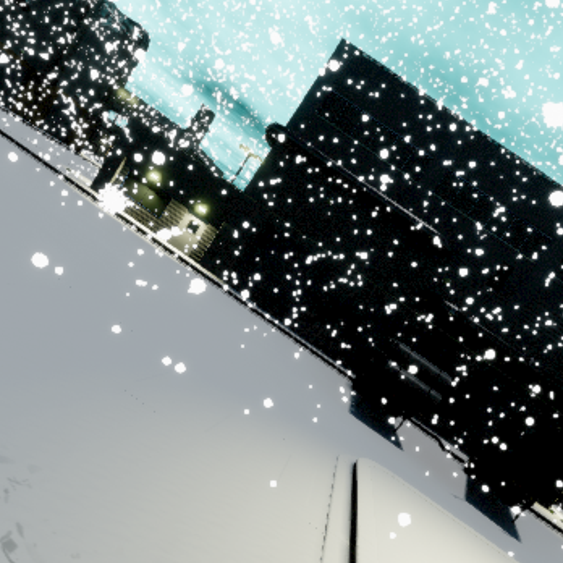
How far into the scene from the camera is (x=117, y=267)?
16419mm

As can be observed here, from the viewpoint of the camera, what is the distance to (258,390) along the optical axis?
41.9 ft

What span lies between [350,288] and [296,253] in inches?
152

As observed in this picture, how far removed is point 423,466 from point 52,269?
13.2m

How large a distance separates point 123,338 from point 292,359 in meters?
12.1

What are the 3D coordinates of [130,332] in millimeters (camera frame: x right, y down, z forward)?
(-3077, 1097, 10709)

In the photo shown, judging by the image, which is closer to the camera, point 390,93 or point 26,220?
point 26,220

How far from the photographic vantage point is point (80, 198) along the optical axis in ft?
90.1

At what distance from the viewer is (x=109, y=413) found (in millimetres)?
6644

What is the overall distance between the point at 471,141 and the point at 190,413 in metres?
26.6

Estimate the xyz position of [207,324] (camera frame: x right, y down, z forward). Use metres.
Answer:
(-2.37, 1.48, 17.00)

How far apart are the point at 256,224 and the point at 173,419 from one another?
24298 mm

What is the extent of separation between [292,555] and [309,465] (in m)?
3.81

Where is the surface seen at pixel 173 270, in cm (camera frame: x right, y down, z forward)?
(-482, -33, 2409)

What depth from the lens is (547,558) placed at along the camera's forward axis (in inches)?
616

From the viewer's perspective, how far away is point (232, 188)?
104 ft

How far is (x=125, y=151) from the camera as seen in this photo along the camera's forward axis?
3277 cm

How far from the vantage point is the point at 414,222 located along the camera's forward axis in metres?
29.0

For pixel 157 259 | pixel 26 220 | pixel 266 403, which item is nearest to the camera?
pixel 266 403

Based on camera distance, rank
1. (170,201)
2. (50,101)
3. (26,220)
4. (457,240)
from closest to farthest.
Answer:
(26,220) → (457,240) → (170,201) → (50,101)

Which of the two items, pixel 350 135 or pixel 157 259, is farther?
pixel 350 135

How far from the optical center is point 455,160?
1184 inches

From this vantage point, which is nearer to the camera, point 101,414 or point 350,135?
point 101,414
